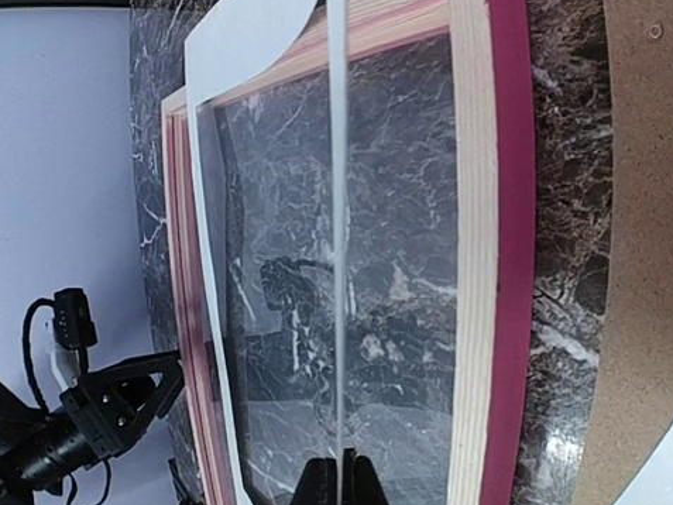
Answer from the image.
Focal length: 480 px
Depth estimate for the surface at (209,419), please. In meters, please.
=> 0.404 meters.
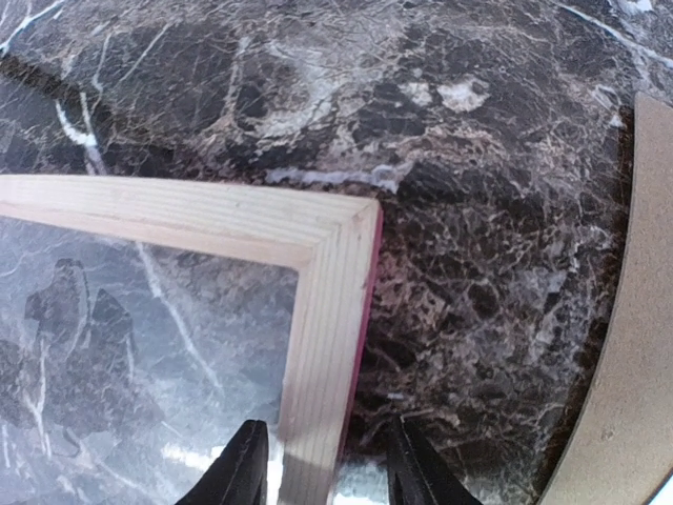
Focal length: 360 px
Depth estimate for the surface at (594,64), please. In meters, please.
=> 0.092 meters.
